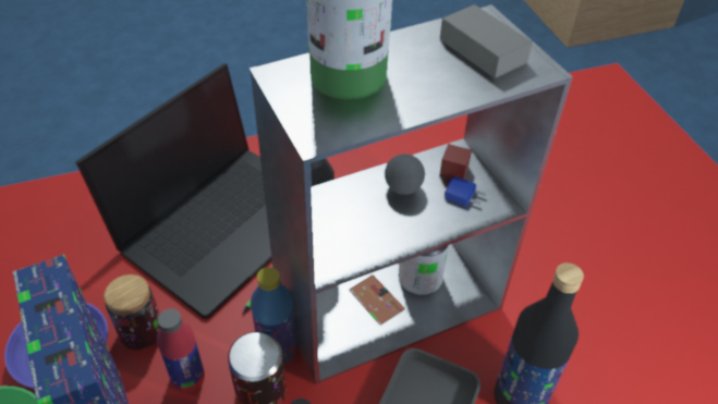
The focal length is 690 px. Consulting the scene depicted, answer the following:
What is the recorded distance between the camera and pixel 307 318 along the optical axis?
92.0 cm

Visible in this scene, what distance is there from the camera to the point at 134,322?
997 millimetres

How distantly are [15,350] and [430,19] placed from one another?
85.60 inches

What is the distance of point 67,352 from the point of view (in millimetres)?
712

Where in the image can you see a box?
(485,40)

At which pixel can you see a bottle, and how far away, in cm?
(539,349), 86.1 cm

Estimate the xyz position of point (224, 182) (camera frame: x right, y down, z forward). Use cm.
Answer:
(-25.3, -3.7, 128.2)

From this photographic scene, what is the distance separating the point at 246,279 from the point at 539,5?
2.09m

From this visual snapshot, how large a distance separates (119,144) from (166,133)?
94 millimetres

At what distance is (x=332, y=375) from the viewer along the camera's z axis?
103.0 cm

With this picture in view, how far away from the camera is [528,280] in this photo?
3.817 feet

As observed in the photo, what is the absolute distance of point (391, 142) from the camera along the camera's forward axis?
1.38 metres

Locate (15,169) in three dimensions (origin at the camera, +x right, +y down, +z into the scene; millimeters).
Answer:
(-1111, -105, 2169)

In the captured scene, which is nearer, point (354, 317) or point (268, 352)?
point (268, 352)

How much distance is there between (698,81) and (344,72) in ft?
7.32

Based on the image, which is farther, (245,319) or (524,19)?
(524,19)

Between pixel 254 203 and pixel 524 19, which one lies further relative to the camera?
pixel 524 19

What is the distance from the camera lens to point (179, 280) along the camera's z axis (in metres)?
1.13

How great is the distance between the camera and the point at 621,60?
2.62 metres
